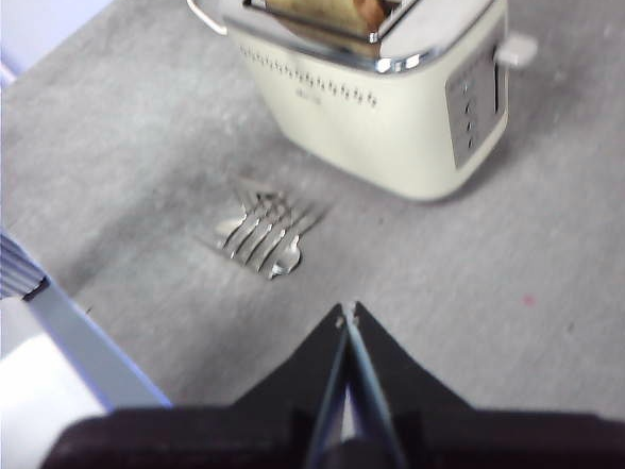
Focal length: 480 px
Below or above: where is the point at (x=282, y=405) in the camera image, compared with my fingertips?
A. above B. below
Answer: B. below
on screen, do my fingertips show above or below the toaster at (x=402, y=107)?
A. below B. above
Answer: A. below
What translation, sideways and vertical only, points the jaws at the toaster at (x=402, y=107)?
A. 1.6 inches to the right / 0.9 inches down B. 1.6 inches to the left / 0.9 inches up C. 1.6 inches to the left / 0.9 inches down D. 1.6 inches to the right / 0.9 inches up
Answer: D. 1.6 inches to the right / 0.9 inches up
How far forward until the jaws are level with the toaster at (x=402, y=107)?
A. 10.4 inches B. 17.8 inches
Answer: A. 10.4 inches
